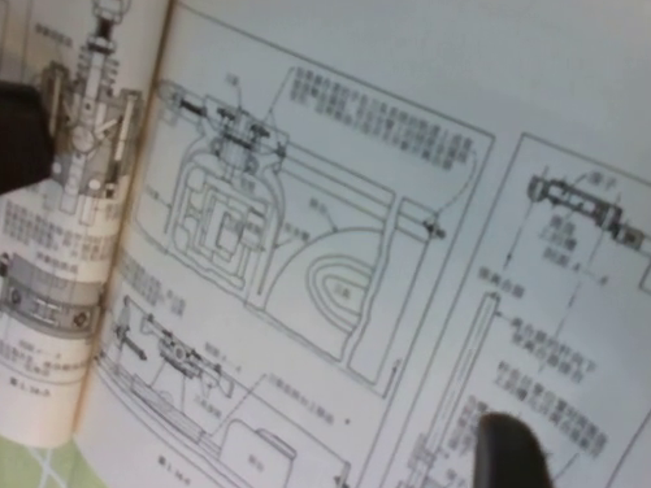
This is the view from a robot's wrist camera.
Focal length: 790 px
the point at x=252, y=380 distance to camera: 20.8 centimetres
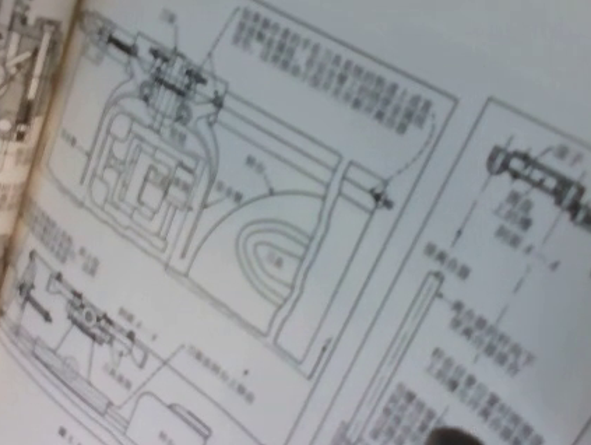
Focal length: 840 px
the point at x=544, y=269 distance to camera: 15.3 centimetres
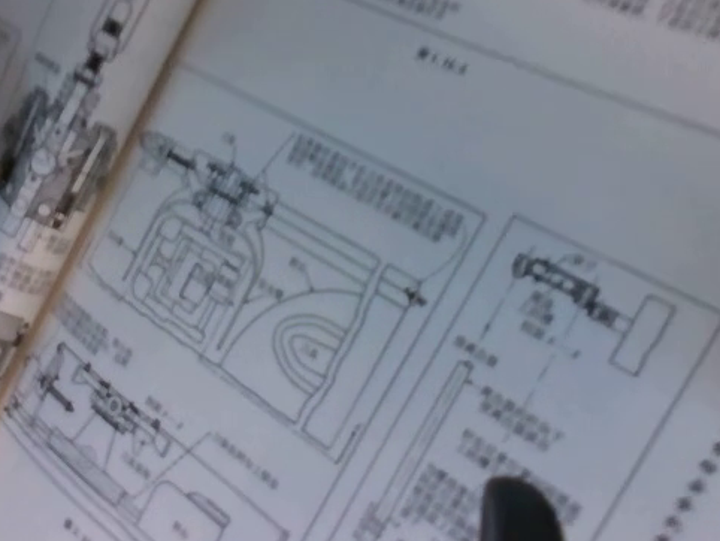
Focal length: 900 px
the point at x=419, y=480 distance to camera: 19.2 centimetres
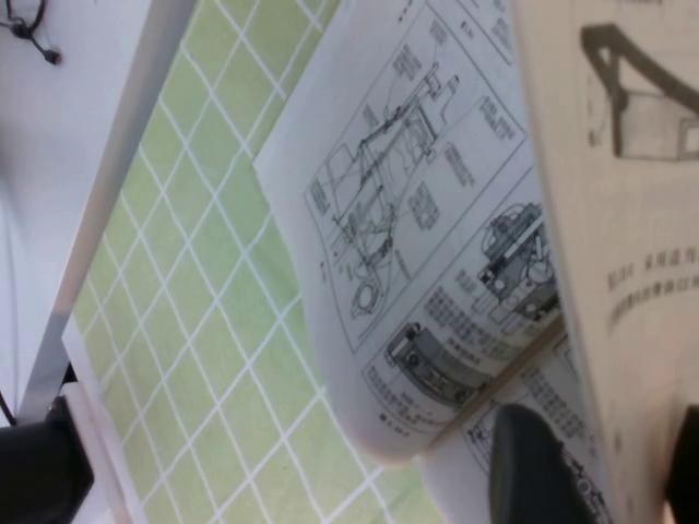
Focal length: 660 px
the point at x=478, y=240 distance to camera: 22.6 centimetres
